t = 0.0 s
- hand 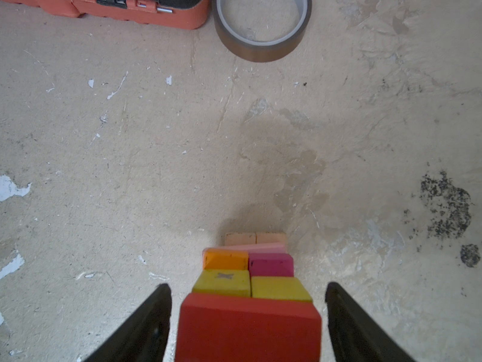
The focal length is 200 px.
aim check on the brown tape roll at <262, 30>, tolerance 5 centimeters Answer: nope
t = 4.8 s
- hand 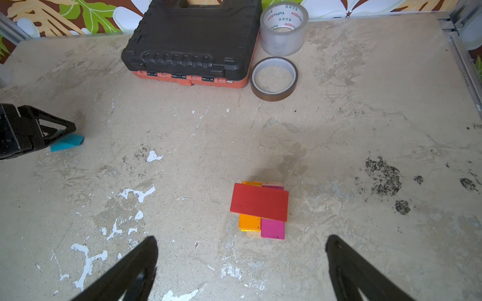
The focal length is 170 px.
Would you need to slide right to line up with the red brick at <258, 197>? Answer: yep
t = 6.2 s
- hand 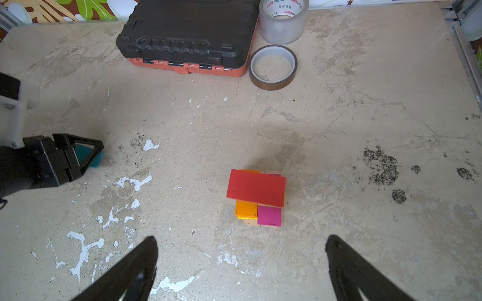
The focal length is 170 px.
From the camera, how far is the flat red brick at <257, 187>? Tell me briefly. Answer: Roughly 18.2 centimeters.
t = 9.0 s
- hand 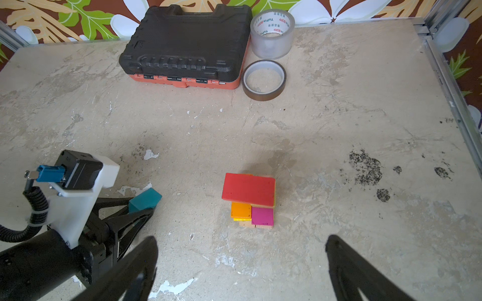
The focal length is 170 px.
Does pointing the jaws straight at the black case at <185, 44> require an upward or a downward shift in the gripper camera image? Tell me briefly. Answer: Up.
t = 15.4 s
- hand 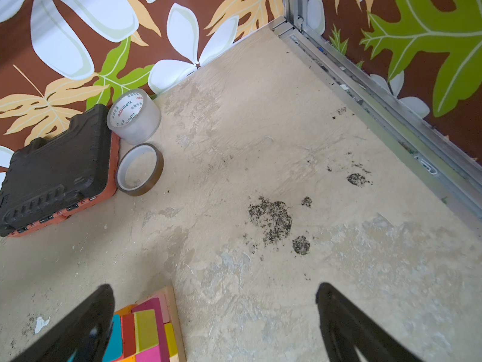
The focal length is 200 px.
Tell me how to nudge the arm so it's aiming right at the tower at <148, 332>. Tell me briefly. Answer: Roughly 6.1 centimeters left and 12.4 centimeters down.
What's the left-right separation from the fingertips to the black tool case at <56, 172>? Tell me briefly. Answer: Estimate: 27.9 centimeters left.
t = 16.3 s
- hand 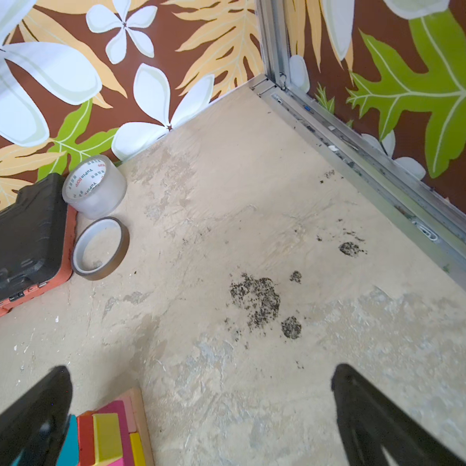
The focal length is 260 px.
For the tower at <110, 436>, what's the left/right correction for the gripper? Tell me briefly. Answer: 6.9 centimeters left, more or less.
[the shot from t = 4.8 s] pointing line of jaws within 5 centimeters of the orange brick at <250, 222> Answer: nope
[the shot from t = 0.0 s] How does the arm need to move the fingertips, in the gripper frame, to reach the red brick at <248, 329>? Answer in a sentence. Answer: Shift 0.1 centimeters right, 0.2 centimeters down and 1.3 centimeters back.
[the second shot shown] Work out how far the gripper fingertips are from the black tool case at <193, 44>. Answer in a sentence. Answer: The gap is 34.6 centimeters.
